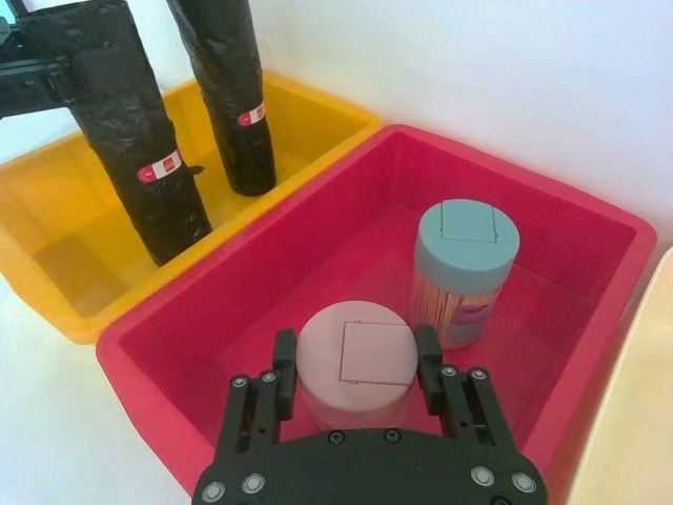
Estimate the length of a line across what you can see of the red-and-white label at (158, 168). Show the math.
Real size ≈ 2.6 cm
Edge pixels: (140, 178), (180, 158)
Size in pixels = √((180 − 140)² + (178 − 158)²) = 45 px
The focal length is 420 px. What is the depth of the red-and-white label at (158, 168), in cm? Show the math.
Depth = focal length × real size ÷ size in pixels = 420 × 2.6 ÷ 45 = 24.3 cm
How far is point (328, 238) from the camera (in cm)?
28.2
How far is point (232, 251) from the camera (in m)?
0.218
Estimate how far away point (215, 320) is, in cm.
23.1
